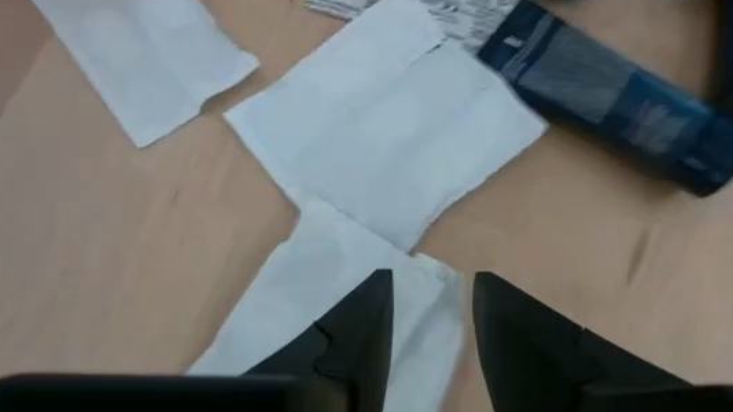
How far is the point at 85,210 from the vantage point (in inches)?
6.21

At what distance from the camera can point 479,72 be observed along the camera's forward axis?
172 millimetres

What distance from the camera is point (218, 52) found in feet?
0.556

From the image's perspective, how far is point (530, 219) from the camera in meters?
0.166

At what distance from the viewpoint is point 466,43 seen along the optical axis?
0.583ft

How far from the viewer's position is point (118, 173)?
0.528 feet

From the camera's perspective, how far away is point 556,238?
165mm

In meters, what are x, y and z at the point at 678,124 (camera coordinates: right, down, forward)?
(0.110, -0.029, 0.150)

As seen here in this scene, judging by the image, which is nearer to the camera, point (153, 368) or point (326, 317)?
point (326, 317)

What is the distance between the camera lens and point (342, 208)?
16.0 cm

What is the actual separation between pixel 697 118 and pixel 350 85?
125 mm

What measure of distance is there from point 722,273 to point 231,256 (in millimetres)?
188

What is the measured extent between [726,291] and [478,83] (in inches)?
5.00

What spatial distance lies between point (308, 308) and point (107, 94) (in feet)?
0.349

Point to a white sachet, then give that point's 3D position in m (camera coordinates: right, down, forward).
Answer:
[308, 279], at (-0.020, 0.025, 0.155)

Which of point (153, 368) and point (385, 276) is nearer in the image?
point (385, 276)

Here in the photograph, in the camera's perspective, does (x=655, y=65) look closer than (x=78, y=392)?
No

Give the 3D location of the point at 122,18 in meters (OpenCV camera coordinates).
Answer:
(-0.091, -0.070, 0.171)
